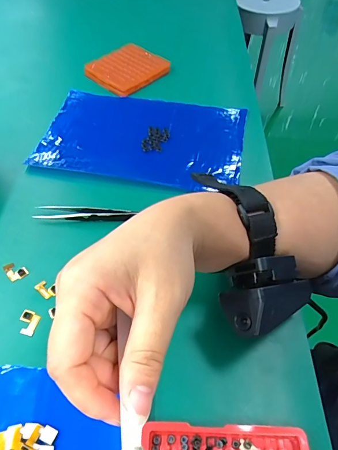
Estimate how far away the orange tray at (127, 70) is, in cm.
45.5
